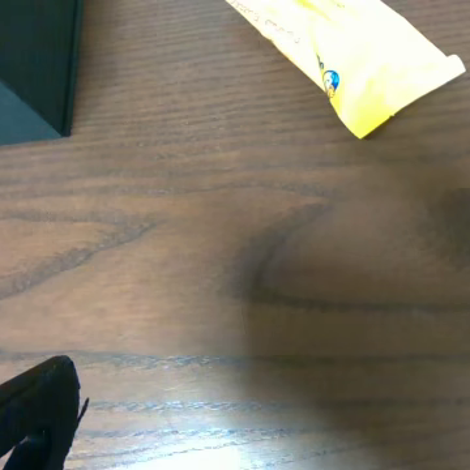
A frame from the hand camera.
What is the current distance between the fingertips and the yellow packet at (367, 58)?
(A) 0.15 m
(B) 0.29 m
Answer: (A) 0.15 m
